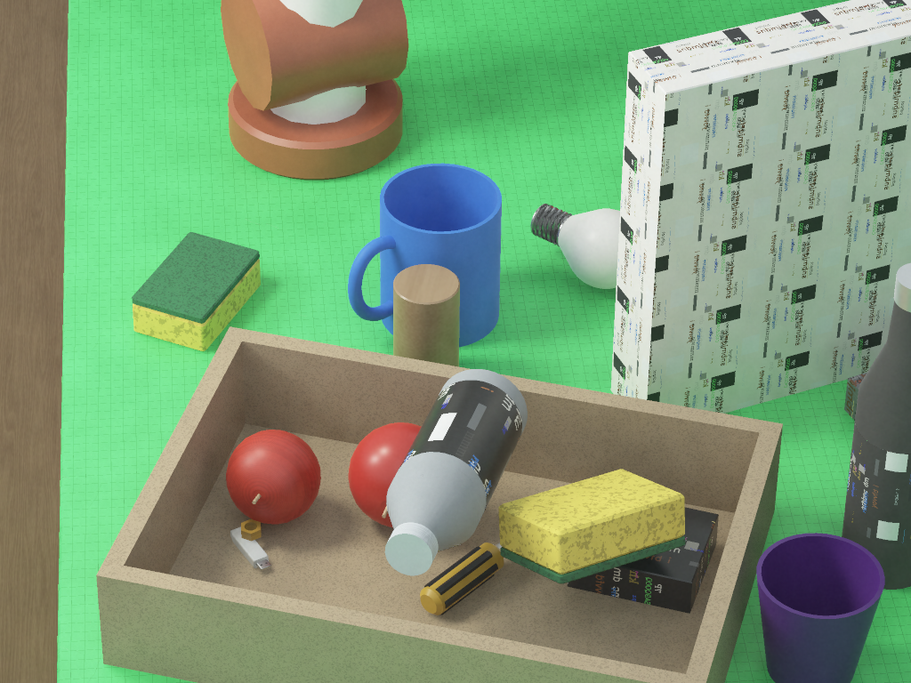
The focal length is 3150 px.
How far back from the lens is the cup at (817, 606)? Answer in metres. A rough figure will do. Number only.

2.0

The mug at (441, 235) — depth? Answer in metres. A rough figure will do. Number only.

2.2

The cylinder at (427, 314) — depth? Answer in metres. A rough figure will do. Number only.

2.1

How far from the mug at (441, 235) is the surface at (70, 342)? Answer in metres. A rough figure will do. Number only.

0.3

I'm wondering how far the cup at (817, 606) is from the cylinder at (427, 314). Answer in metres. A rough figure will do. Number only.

0.3

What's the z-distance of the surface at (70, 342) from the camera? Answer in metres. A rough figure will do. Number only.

2.2

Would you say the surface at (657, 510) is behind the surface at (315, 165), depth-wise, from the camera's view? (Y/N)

N

